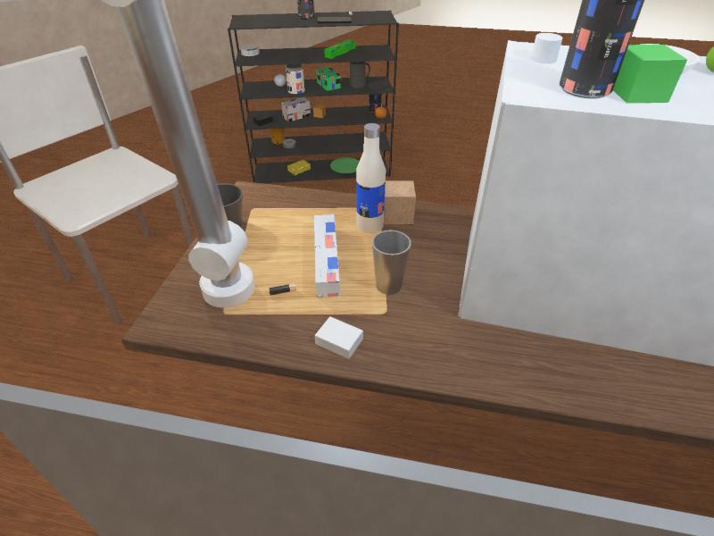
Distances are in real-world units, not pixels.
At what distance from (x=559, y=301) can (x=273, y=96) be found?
1923 millimetres

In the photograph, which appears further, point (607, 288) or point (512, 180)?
point (607, 288)

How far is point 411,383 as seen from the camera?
0.762 meters

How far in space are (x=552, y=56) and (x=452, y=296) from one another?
0.427 metres

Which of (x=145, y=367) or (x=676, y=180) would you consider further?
(x=145, y=367)

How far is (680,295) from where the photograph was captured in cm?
71.6

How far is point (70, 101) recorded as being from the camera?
1.758m

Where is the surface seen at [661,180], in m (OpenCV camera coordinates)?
(0.387, -0.112, 0.613)

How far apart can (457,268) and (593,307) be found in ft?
0.886

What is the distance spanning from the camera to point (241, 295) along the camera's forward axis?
2.869 ft

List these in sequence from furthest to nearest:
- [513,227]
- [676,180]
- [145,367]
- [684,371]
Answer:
[145,367] → [684,371] → [513,227] → [676,180]

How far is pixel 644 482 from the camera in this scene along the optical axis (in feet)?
4.612

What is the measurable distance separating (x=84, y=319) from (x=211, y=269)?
134.9 cm

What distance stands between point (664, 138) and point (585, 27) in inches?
6.41

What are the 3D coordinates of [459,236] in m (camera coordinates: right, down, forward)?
(0.221, -0.069, 1.043)

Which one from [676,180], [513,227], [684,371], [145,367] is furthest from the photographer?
[145,367]

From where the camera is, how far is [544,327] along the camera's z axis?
82.7cm

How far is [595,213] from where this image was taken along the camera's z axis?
0.667 m

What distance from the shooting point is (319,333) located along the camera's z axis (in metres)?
0.808

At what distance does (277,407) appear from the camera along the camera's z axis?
5.221 feet

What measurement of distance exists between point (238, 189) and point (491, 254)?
1.855 ft

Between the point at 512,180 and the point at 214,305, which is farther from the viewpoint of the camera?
the point at 214,305

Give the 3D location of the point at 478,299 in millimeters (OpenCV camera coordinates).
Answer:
(208, 54, 825)
